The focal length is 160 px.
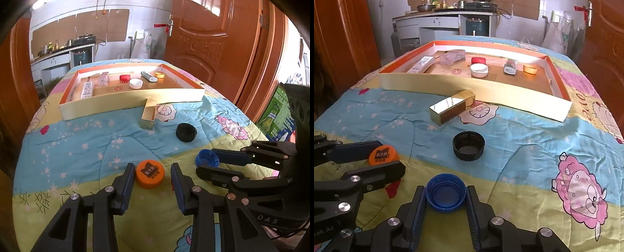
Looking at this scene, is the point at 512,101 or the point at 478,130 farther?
the point at 512,101

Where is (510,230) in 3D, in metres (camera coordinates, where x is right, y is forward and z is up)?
(0.023, 0.067, -0.051)

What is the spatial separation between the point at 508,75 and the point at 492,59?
0.333ft

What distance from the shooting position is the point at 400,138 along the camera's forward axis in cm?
16.9

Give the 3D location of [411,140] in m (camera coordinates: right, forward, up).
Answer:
(-0.061, 0.166, -0.015)

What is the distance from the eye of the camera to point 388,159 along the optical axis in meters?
0.132

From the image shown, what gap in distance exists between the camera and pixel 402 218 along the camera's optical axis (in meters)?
0.074

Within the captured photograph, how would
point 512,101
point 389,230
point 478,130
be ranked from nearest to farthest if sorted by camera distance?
point 389,230
point 478,130
point 512,101

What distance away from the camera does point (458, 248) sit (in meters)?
0.089

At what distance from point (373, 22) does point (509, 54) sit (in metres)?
2.934

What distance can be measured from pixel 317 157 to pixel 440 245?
13.6cm

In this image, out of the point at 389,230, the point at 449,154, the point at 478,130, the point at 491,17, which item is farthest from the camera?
the point at 491,17

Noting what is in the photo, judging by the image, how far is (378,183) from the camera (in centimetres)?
10.1

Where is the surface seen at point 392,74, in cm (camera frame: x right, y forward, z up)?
(-11.8, 22.8, 8.6)

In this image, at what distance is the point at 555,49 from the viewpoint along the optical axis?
3.861 feet

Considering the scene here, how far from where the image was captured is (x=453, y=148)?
15.9cm

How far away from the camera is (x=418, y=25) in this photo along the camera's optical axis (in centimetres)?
158.2

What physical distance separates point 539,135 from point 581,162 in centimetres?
6.2

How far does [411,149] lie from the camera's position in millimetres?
157

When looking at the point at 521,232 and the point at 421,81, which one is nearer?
the point at 521,232

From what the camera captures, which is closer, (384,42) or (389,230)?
(389,230)

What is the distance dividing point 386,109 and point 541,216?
0.740ft

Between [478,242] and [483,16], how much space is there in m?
1.834
